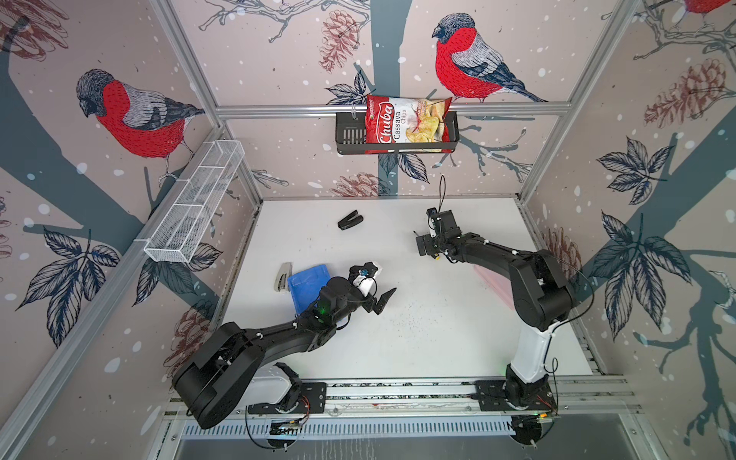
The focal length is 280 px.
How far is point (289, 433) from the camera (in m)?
0.726
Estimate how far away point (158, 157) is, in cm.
73.2
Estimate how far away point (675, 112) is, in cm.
61.6
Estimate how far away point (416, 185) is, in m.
1.230
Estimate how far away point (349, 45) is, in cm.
82.9
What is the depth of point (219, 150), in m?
0.931
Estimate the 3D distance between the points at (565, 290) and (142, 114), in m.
1.029
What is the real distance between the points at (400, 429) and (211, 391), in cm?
50.3
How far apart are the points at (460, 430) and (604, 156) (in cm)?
85.9
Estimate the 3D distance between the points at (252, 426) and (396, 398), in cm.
38.0
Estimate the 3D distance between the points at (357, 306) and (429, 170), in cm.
68.8
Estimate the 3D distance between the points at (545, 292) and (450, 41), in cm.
74.1
